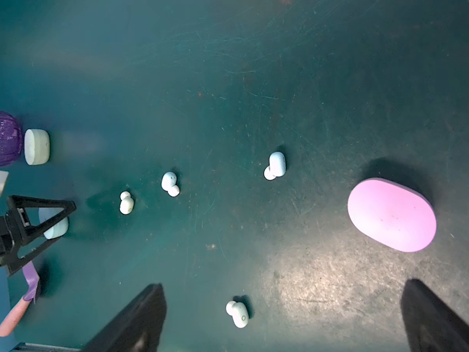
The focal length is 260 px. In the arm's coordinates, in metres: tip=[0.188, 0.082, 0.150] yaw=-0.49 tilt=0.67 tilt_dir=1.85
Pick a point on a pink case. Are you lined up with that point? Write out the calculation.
Pink case: at (391, 215)
Spot straight below the gripper: (355, 223)
Gap right in the picture ≈ 0.024 m
Gap up in the picture ≈ 0.008 m
Picture right, in the arm's axes = (cos(yaw), sin(yaw)) = (cos(-0.49), sin(-0.49)) = (0.882, -0.471)
Picture up, in the arm's axes = (-sin(yaw), cos(yaw)) = (0.471, 0.882)
Move = gap right × picture right + gap up × picture up = 0.024 × (0.882, -0.471) + 0.008 × (0.471, 0.882) = (0.025, -0.004) m
Goal = tip + move = (0.188, 0.082) + (0.025, -0.004) = (0.213, 0.078) m
Distance to move = √(0.025² + (-0.004)²) = 0.025 m
Lined up (within 0.02 m)? 0.025 ≥ 0.02, so no
